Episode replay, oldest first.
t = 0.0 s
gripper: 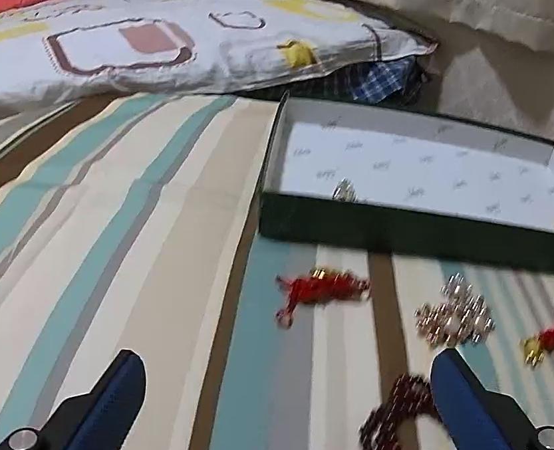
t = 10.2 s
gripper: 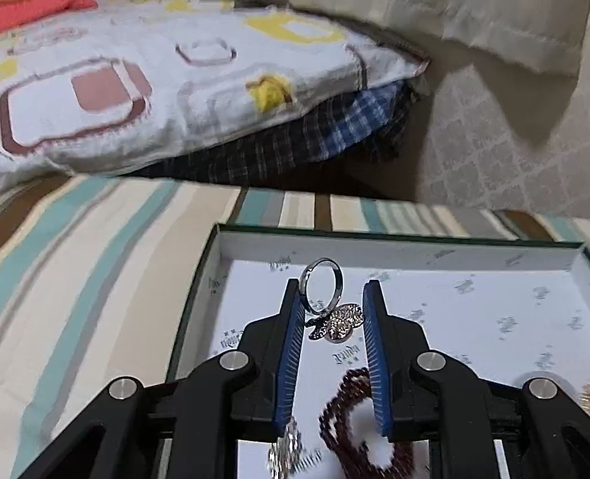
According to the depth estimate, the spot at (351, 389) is 20.1 cm from the camera.
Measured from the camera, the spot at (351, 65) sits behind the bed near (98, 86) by 19.7 cm.
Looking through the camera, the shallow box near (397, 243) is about 26.9 cm away.
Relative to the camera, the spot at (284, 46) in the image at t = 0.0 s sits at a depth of 77.0 cm.
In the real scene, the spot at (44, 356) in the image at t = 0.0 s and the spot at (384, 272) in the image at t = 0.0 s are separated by 20.2 cm, point to point.
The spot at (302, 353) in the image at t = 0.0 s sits 19.4 cm from the camera.
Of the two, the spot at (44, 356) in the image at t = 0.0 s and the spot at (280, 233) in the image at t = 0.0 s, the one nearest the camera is the spot at (44, 356) in the image at t = 0.0 s.
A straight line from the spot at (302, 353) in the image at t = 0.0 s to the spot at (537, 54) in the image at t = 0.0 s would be 98.2 cm long.
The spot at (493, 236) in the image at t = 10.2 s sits 34.5 cm from the camera.
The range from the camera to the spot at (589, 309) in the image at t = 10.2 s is 24.7 cm.
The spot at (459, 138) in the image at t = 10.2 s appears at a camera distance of 85.3 cm.
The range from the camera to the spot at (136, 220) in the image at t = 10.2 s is 32.3 cm.
